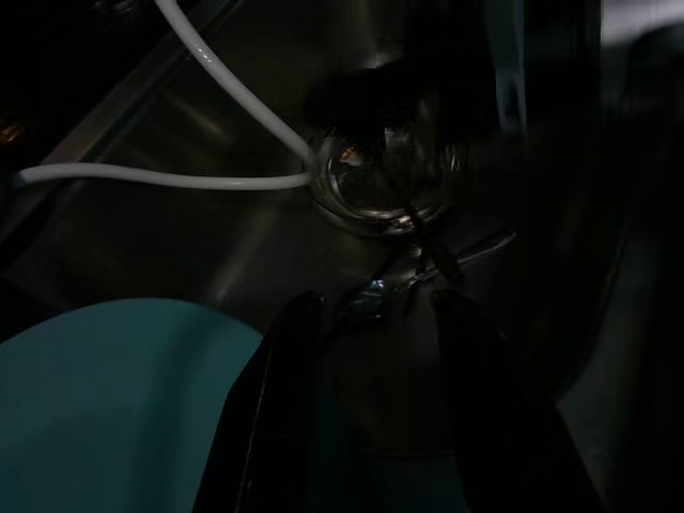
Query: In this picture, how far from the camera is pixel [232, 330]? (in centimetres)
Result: 13.6 cm.
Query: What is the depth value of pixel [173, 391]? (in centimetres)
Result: 13.5 cm.
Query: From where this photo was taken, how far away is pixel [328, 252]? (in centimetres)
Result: 42.5 cm.
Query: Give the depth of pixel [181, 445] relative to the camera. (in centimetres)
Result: 12.8 cm.
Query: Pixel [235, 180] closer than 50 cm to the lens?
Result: Yes.
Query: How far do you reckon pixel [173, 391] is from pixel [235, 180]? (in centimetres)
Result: 24.9 cm.
